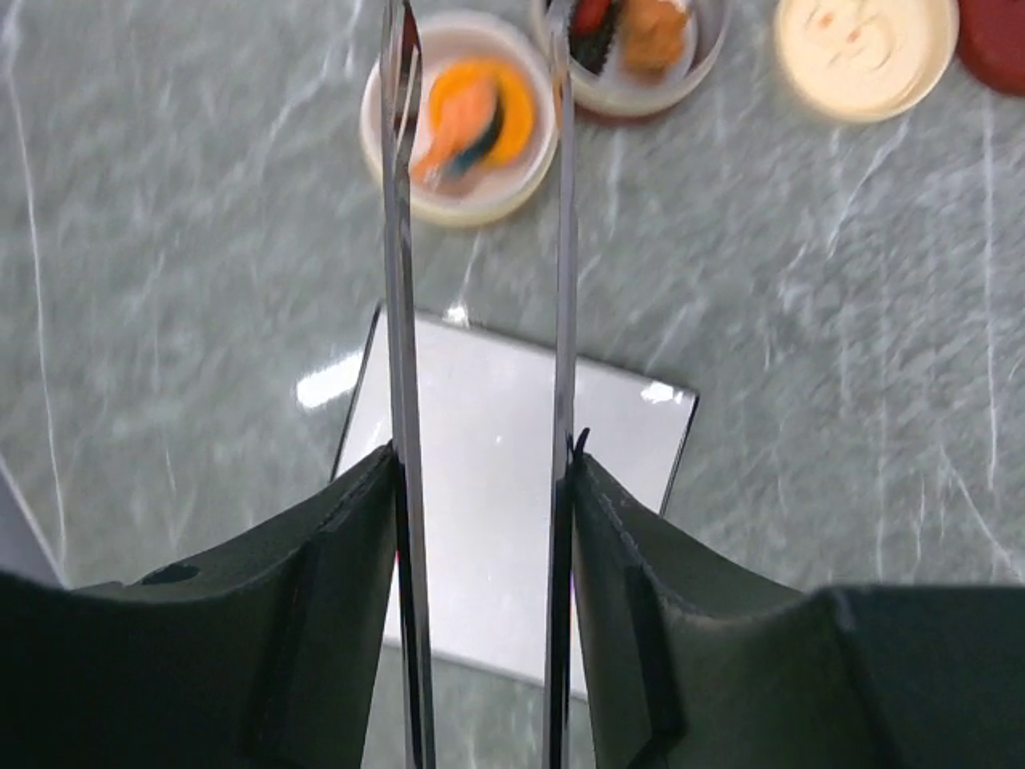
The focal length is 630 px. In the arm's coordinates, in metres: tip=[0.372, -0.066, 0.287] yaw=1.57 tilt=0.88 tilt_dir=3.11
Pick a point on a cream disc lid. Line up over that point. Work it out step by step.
Cream disc lid: at (856, 56)
Spot straight below the gripper: (491, 413)
Error right in the picture ≈ 0.241 m
Error up in the picture ≈ 0.239 m
Picture right, in the arm's axes = (cos(yaw), sin(yaw)) = (cos(1.57), sin(1.57)) = (0.001, 1.000)
Picture up, in the arm's axes = (-sin(yaw), cos(yaw)) = (-1.000, 0.001)
Move = error right * picture right + error up * picture up = 0.241 * (0.001, 1.000) + 0.239 * (-1.000, 0.001) = (-0.239, 0.241) m
New position = tip + move = (0.372, -0.066) + (-0.239, 0.241) = (0.133, 0.175) m
Distance to move = sqrt((-0.239)^2 + 0.241^2) = 0.339 m
Lined up before the move (within 0.02 m)? 0.339 >= 0.02, so no
